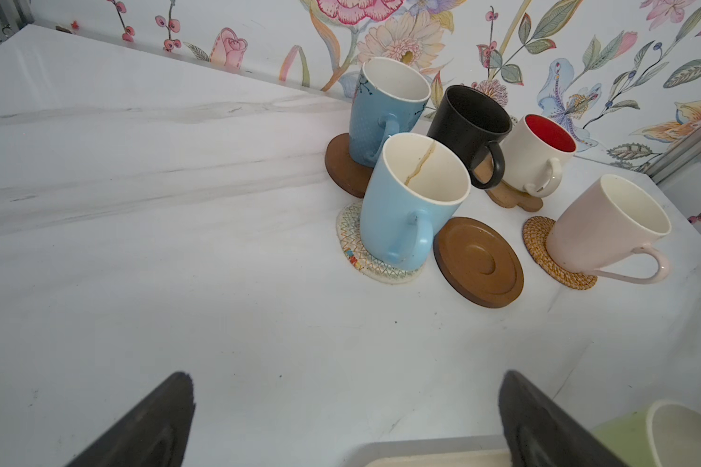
1. Where's the black cup at (474, 110) relative to you, gripper frame, all three ways?
1) 7 inches to the right; 0 inches up; 14 inches forward 2) 7 inches to the left; 0 inches up; 14 inches forward
1) 7 inches to the right; 0 inches up; 14 inches forward
2. How far forward must the end effector still travel before its fingertips come level with the dark brown disc coaster at (478, 261)?
1) 10 inches 2) 16 inches
1) 10 inches
3. Is the target, the dark brown disc coaster at (478, 261), left or right of where the fingers are?
1) right 2) left
1) right
4. sideways offset the pale pink cup at (612, 224) vs gripper
1) 11 inches to the left 2) 11 inches to the right
2) 11 inches to the right
5. Am I, at my fingertips, closer than 10 inches to the tan flower-shaped coaster at (537, 227)?
1) Yes 2) No
2) No
6. What's the forward offset of the pale pink cup at (612, 224) from the fingertips along the tool axis?
1) 18 inches 2) 9 inches 3) 5 inches
2) 9 inches
